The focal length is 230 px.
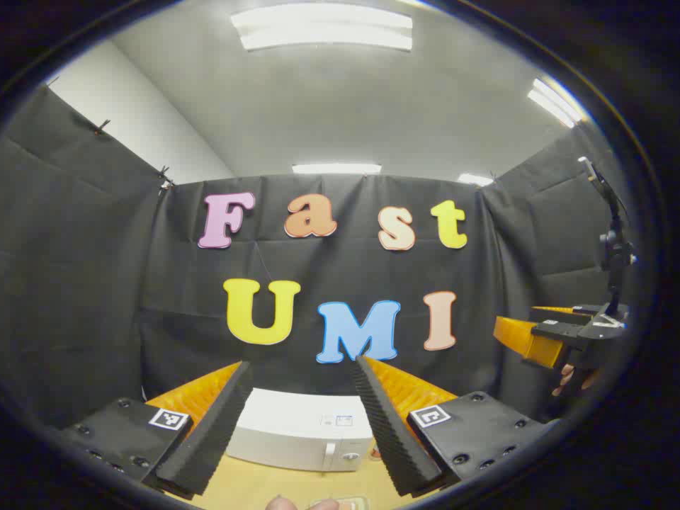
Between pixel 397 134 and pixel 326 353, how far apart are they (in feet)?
9.12

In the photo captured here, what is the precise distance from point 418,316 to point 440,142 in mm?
2644

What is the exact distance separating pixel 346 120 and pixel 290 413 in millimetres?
2917

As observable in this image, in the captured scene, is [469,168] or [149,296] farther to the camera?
[469,168]

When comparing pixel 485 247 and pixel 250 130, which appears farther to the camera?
pixel 250 130

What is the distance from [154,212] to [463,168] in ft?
12.50

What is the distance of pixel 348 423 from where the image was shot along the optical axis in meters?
0.51

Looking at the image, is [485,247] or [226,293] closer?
[226,293]

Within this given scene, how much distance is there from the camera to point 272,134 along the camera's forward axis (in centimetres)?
245.8

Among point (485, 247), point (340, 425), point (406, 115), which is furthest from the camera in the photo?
point (406, 115)

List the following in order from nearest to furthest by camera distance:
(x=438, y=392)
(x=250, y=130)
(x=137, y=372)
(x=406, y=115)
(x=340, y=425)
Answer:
(x=438, y=392), (x=340, y=425), (x=137, y=372), (x=406, y=115), (x=250, y=130)

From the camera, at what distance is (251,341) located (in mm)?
873

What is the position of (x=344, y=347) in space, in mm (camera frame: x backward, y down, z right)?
(-922, 460, 35)

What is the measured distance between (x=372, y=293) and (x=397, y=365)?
0.41 metres

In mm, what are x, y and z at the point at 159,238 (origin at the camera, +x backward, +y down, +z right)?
(-969, -114, -999)

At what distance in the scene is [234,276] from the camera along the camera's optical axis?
3.162 ft

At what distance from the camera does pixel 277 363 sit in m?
0.86

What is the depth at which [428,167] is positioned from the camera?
3038 mm

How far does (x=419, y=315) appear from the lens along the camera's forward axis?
0.99m

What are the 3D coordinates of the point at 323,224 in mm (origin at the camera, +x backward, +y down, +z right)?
(-1098, -168, -79)

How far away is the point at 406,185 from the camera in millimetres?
1241

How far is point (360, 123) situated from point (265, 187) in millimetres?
1869

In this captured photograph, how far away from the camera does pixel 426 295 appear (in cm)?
102.5
